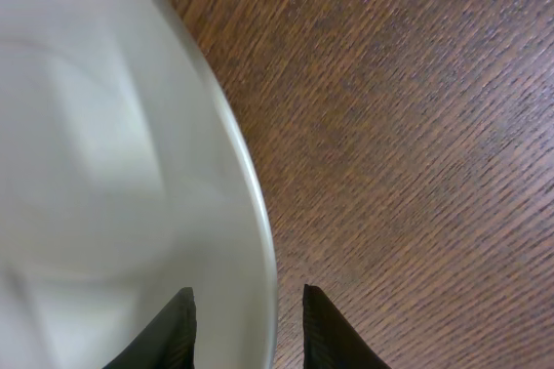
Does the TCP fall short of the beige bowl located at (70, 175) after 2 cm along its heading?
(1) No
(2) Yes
2
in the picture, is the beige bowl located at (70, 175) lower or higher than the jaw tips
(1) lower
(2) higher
2
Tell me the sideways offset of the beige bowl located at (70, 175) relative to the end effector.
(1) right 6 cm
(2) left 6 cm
2
